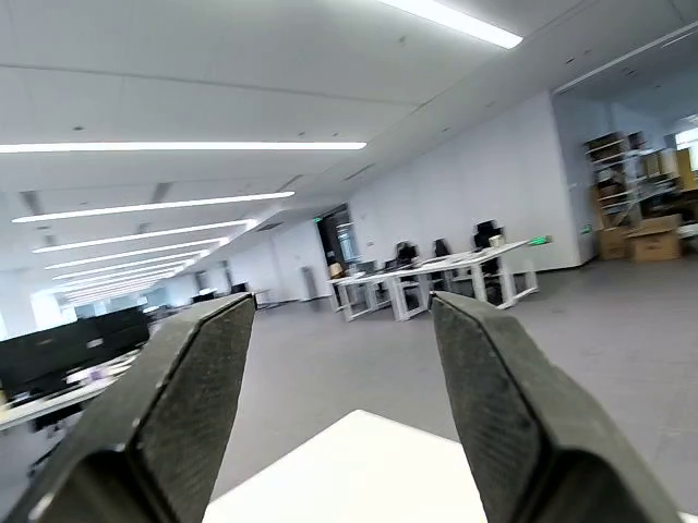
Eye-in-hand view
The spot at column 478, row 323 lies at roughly 7.0 cm from the camera.
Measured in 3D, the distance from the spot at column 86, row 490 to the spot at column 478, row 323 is 7.3 cm.
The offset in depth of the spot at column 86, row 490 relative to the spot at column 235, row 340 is -3.7 cm.
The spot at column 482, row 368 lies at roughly 6.7 cm from the camera.
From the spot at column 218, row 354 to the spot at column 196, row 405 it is 1.3 cm.
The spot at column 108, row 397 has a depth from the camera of 5.7 cm.
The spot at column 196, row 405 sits 6.5 cm from the camera.
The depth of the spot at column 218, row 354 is 7.5 cm.
